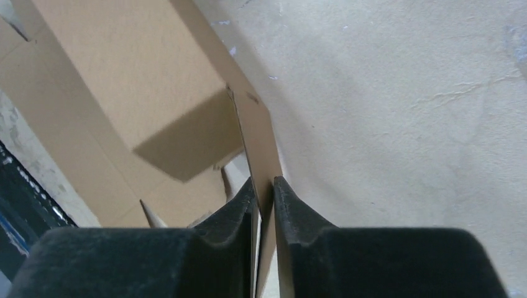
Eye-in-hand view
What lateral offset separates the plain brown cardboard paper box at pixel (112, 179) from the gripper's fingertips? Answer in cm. 13.9 centimetres to the left, more or less.
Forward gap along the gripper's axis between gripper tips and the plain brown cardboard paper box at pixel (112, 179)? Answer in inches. 2.0 inches from the fingertips.
